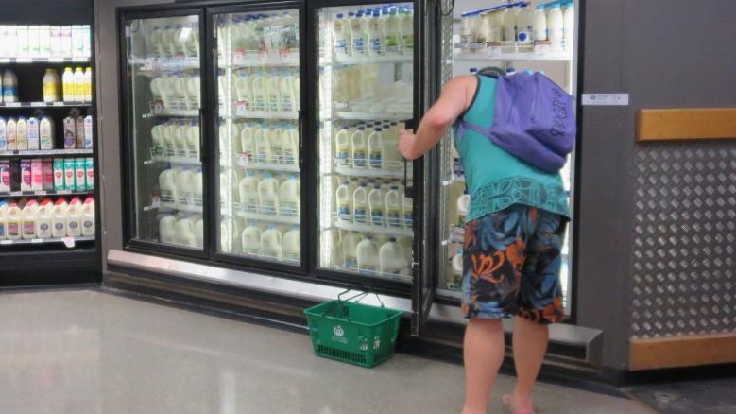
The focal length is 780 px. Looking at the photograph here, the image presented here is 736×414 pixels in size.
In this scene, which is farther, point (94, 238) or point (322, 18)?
point (94, 238)

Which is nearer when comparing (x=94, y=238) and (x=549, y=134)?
(x=549, y=134)

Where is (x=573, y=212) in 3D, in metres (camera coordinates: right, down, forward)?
(1.07, 0.03, 4.07)

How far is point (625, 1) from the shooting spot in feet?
12.5

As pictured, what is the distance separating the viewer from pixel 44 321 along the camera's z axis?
5.19 meters

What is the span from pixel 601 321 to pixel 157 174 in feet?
12.0

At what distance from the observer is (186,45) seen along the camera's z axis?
5788mm

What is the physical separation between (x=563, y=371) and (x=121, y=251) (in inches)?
138

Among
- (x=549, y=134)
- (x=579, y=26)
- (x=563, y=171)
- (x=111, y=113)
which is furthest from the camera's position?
(x=111, y=113)

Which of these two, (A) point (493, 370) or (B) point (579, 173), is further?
(B) point (579, 173)

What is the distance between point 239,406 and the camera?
3.78 meters

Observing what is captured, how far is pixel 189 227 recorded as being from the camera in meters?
6.02

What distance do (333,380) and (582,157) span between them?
173cm

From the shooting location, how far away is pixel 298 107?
17.4 feet

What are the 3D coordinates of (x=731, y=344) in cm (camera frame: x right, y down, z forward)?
(192, 72, 410)

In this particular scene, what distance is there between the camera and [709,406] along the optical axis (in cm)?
379

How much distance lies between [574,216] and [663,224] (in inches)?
17.5

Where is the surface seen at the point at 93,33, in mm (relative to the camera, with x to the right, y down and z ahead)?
(-2054, -1295, 5896)

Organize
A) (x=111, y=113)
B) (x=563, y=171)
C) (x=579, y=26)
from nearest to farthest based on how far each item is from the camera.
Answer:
(x=579, y=26), (x=563, y=171), (x=111, y=113)

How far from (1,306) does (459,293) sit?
10.8 ft

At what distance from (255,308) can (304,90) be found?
1.50 meters

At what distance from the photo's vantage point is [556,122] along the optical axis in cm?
321

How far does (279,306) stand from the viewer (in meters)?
5.11
